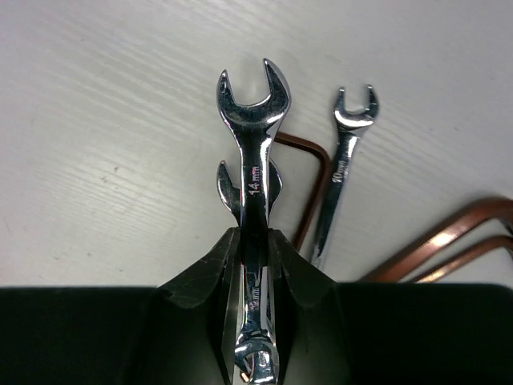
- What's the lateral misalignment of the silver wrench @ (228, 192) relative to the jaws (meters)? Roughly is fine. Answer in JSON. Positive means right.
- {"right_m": -0.01}
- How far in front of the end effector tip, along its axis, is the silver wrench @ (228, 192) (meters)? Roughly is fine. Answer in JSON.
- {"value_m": 0.01}
